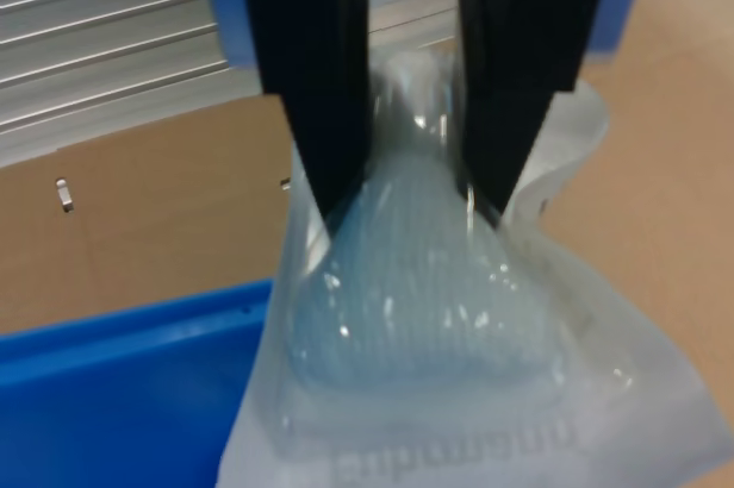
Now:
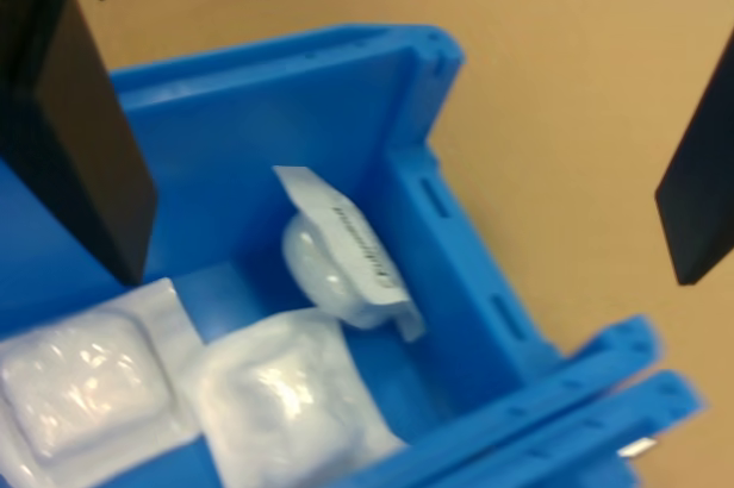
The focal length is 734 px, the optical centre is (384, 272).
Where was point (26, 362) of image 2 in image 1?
out of view
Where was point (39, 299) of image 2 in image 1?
out of view
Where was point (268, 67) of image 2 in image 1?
[198, 324]
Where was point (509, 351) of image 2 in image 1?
out of view
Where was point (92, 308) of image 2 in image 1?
out of view
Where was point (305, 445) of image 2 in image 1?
out of view
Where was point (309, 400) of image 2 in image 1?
out of view
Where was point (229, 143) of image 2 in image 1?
[151, 404]
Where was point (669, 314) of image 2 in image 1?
out of view
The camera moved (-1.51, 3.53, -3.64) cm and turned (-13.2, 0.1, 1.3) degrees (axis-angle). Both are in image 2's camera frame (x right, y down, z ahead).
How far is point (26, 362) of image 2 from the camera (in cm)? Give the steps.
Match in image 1: out of view, so can't triangulate
Estimated depth ≈ 27.9 cm
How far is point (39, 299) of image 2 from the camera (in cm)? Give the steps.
Match in image 1: out of view, so can't triangulate
Estimated depth ≈ 30.2 cm
